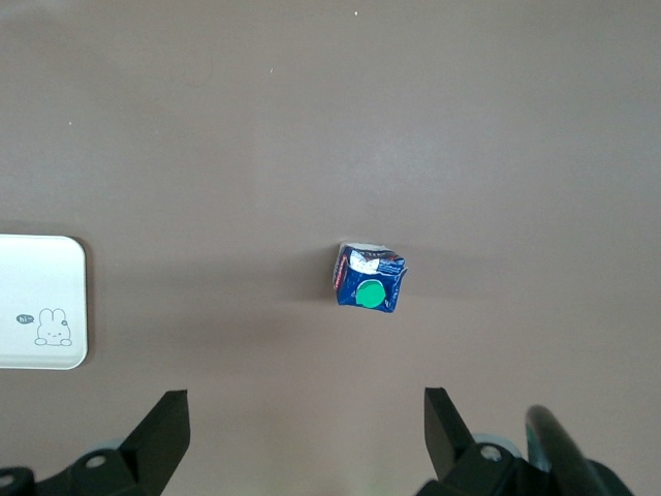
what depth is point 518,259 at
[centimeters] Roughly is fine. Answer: 65 cm
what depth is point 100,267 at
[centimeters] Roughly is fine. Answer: 64 cm
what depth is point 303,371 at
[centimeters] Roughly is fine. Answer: 67 cm
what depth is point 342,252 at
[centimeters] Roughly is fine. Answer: 59 cm
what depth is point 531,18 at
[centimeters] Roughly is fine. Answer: 61 cm
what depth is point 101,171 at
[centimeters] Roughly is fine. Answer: 63 cm
